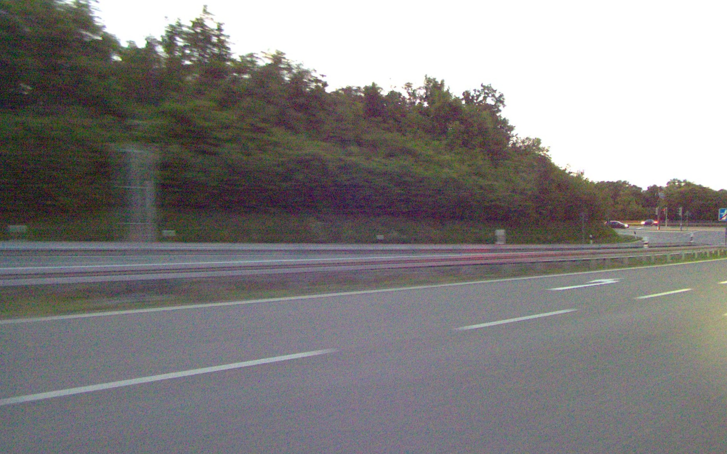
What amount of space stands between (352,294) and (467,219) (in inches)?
979

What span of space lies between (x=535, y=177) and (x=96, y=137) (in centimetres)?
3475

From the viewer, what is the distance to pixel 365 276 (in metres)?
10.9

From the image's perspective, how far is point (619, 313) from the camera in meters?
7.71

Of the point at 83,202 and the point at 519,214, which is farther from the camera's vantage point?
the point at 519,214

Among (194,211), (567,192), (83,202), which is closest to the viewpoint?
(83,202)

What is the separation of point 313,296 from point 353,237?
53.3 feet

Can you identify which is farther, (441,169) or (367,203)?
(441,169)

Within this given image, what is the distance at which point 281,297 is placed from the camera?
895 centimetres

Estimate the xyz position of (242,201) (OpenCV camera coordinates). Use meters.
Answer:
(-7.04, -1.44, 23.36)

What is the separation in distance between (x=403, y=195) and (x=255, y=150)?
11048 millimetres

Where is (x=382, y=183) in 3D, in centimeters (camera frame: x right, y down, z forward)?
(137, -291, 2800)

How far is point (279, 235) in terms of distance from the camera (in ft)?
73.7

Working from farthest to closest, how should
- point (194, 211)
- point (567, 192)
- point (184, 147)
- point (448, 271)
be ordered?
point (567, 192), point (184, 147), point (194, 211), point (448, 271)

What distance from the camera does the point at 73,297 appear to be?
320 inches

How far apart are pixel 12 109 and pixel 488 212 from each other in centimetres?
3358

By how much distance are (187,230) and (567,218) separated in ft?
125

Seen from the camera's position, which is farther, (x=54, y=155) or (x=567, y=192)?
(x=567, y=192)

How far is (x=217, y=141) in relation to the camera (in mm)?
23853

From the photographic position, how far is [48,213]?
18.8m

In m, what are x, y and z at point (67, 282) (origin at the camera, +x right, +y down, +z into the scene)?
(-5.43, 0.98, 7.34)

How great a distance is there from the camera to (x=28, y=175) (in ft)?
59.7

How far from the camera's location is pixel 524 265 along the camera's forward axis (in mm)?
16444
